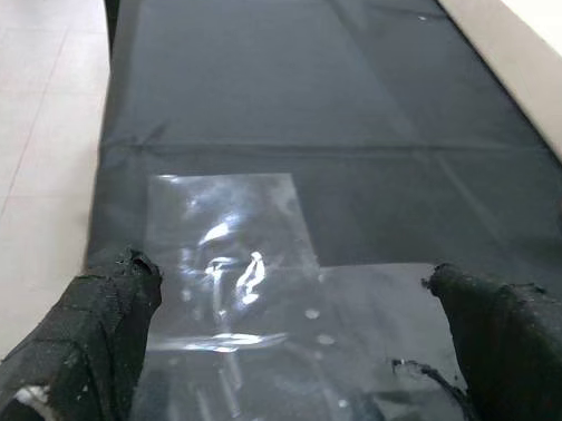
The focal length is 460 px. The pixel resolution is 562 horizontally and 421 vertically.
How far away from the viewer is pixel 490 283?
0.09 m

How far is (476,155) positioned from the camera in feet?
0.91

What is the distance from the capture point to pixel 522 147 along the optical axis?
29.2 centimetres

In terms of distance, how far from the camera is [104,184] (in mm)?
220

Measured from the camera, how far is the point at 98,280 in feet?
0.26

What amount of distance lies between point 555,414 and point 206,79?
0.902 ft

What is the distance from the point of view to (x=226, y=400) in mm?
137

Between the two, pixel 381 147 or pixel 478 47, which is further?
pixel 478 47

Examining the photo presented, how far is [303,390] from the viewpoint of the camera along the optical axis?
0.14m

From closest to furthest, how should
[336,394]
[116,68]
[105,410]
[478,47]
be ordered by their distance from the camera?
[105,410]
[336,394]
[116,68]
[478,47]

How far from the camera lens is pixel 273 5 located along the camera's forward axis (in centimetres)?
40.3

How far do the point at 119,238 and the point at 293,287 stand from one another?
7.7 cm

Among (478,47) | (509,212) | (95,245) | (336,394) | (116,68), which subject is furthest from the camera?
(478,47)

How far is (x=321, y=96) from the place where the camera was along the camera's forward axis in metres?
0.30

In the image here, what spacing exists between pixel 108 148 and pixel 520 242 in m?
0.21

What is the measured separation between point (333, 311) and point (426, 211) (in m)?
0.09

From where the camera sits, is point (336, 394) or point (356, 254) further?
point (356, 254)

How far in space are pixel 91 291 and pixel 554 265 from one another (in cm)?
21.6

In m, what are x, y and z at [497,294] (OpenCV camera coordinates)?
(0.038, 0.015, 0.081)

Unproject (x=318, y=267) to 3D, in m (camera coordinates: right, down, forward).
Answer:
(0.016, 0.024, 0.191)

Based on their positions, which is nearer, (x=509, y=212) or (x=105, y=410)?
(x=105, y=410)

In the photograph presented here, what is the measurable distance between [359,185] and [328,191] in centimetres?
1.9

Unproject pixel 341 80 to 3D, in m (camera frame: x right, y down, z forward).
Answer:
(0.043, -0.092, 0.325)
